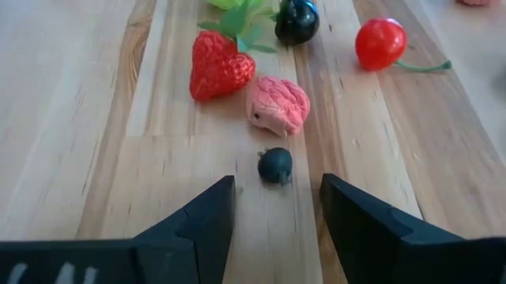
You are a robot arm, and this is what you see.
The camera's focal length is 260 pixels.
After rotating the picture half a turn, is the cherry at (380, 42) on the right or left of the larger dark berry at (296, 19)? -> Left
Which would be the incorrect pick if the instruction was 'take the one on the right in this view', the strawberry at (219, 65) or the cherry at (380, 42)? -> The strawberry
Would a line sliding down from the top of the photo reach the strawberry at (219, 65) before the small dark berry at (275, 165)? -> Yes
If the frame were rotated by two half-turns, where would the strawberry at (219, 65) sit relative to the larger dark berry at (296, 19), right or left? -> Left
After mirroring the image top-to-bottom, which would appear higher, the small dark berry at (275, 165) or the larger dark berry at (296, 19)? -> The small dark berry
